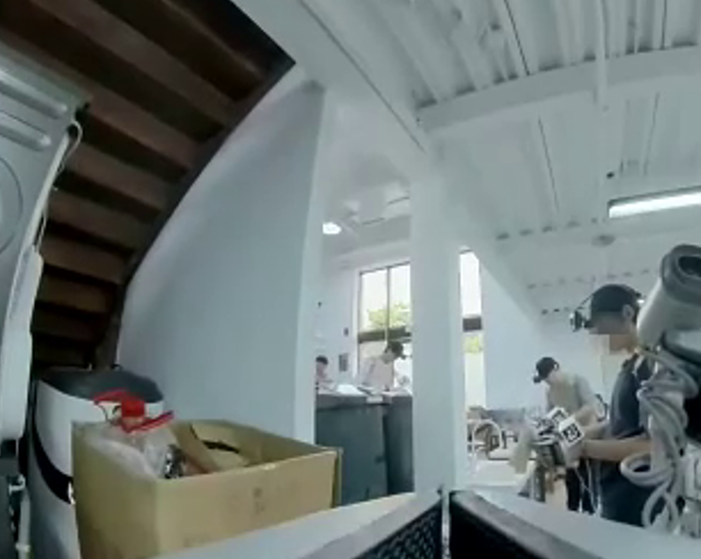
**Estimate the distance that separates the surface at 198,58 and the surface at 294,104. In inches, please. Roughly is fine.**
Looks like 20 in.

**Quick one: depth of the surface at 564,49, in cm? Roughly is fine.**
It's 139 cm away.

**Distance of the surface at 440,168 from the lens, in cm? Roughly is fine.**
213 cm from the camera.

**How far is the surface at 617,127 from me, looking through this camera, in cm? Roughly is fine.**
It's about 175 cm away.

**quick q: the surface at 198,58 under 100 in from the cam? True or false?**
True

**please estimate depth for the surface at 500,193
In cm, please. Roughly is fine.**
Its depth is about 269 cm.

